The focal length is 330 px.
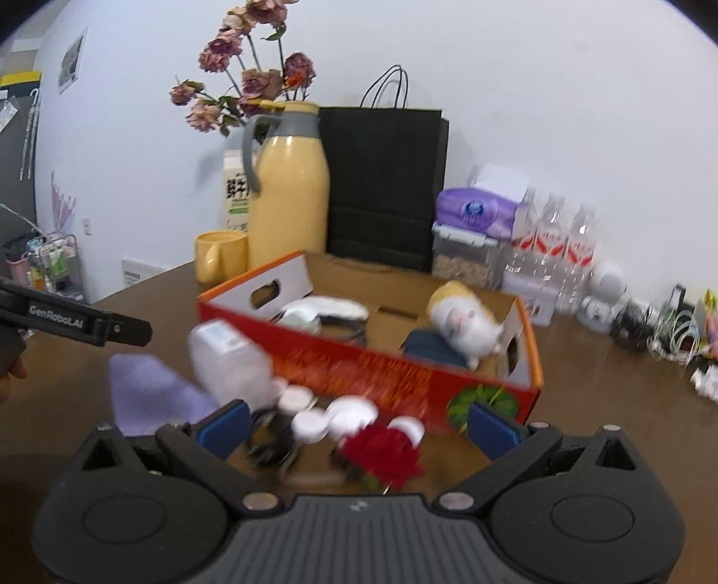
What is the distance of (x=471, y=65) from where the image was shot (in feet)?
1.602

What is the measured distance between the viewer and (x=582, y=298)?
0.567m

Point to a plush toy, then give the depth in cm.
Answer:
(464, 321), 31.1 cm

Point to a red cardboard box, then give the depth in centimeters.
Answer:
(386, 373), 26.4 centimeters

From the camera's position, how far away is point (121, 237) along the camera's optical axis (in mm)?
1084

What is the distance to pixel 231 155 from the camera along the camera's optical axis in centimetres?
58.4

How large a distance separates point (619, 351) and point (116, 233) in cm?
167.5

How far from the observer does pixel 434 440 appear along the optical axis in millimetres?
269

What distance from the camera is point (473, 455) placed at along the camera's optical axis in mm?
255

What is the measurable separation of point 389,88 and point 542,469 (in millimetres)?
725

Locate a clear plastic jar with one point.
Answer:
(228, 359)

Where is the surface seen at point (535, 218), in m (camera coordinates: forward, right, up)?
(0.549, 0.333, 0.202)

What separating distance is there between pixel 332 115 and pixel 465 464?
0.610 m

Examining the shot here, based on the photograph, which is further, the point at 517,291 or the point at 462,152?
the point at 462,152

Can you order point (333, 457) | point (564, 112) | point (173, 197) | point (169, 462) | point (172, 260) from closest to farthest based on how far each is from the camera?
point (169, 462) → point (333, 457) → point (564, 112) → point (173, 197) → point (172, 260)

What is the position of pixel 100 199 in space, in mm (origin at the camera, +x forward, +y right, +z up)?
(1068, -1148, 554)

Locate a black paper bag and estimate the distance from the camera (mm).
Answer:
[386,184], 557 mm

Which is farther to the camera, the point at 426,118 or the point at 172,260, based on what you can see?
the point at 172,260

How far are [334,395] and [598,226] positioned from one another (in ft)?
1.978

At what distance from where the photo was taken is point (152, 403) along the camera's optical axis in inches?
9.70

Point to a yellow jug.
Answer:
(288, 192)

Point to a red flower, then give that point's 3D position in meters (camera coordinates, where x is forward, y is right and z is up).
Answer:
[382, 453], at (0.212, 0.015, -0.087)

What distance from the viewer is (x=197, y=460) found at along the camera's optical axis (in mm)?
67
